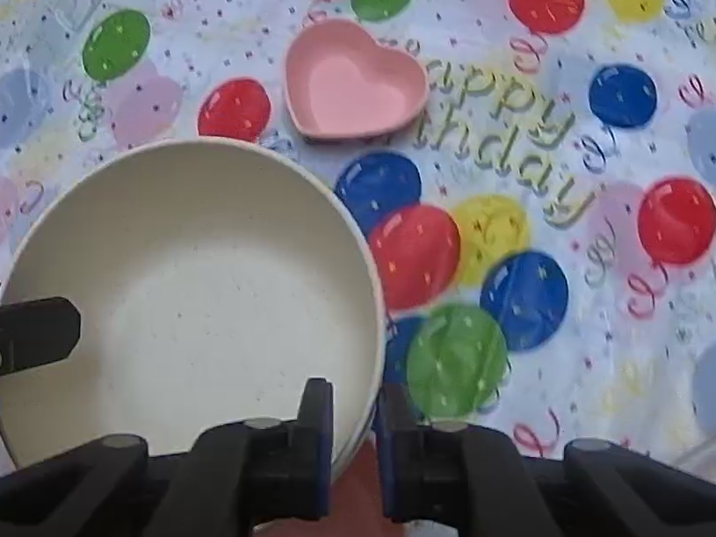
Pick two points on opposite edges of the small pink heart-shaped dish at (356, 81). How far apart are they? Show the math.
Real size ≈ 7.2 cm
Edges: (284, 83), (425, 74)
Apparent size = √((425 − 284)² + (83 − 74)²) = 141 px
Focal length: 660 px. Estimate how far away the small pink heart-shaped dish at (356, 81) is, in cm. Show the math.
Distance = focal length × real size ÷ apparent size = 660 × 7.2 ÷ 141 = 33.7 cm
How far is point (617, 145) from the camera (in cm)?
31.6
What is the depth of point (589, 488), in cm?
7.8
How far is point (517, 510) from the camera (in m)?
0.072
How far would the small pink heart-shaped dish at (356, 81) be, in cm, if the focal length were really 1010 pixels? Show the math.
Distance = focal length × real size ÷ apparent size = 1010 × 7.2 ÷ 141 = 51.6 cm
